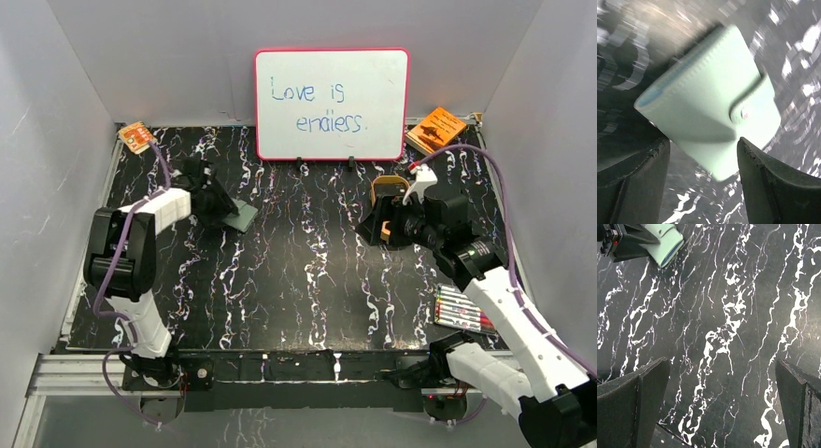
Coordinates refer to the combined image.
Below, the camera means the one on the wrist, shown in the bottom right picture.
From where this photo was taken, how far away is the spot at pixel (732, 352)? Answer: 357 millimeters.
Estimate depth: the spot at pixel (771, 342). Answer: 325 millimeters.
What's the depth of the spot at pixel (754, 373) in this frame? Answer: 333 millimeters.
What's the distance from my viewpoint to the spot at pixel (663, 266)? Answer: 457 millimeters.
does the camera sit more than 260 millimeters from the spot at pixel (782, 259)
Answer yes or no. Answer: Yes.
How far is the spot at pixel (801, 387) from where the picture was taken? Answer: 89 millimeters.
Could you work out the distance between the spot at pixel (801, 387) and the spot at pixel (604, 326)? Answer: 548 millimeters.
